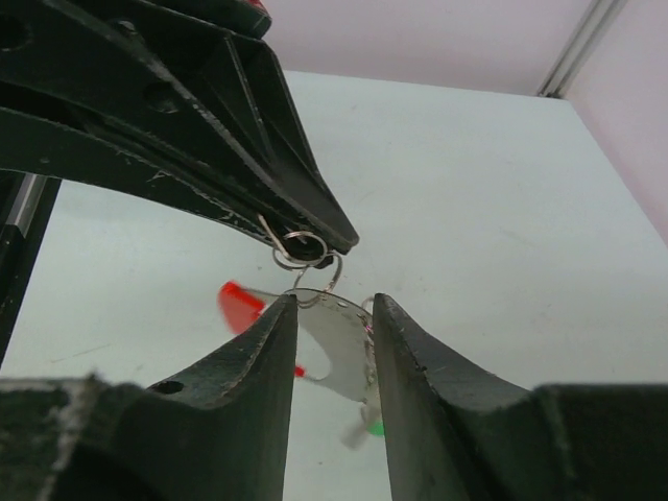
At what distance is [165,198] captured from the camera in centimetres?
13.5

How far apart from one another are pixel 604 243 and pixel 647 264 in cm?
5.4

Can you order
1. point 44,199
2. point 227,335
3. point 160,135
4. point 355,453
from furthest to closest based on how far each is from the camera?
point 44,199 → point 227,335 → point 355,453 → point 160,135

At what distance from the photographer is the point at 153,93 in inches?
4.41

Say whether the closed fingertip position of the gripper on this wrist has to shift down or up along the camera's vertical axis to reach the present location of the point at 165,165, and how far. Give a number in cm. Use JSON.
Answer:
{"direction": "up", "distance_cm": 4.2}

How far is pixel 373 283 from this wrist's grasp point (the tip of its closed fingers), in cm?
29.5

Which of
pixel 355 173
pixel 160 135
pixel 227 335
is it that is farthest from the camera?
pixel 355 173

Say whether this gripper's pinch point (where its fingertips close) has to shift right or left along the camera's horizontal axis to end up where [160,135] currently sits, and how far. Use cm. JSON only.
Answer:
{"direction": "left", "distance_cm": 4.6}

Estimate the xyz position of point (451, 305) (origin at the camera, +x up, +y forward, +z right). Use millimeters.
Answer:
(-54, 444, 116)

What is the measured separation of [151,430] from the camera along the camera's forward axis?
0.04m

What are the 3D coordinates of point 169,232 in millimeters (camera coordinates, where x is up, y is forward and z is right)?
(18, 435, -159)

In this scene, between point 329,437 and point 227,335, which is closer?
point 329,437

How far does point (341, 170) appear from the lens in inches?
20.90

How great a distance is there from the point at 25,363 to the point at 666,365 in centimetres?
58.0

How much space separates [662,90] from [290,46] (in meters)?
0.51

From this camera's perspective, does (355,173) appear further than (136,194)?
Yes

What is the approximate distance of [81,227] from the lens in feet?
1.38

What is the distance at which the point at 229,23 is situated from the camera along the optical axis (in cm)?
14.6

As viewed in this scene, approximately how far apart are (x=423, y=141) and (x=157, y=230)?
353 millimetres

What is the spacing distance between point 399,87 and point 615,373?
0.46 meters

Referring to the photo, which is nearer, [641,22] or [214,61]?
[214,61]

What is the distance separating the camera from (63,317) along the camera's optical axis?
0.37 metres

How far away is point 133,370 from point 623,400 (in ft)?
1.23

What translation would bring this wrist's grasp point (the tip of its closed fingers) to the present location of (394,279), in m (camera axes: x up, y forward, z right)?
(-0.011, 0.300, 0.060)

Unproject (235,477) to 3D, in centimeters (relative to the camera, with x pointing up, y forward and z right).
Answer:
(-3.2, 6.3, -1.4)

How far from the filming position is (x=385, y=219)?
49.7 cm

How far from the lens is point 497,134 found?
63.4 centimetres
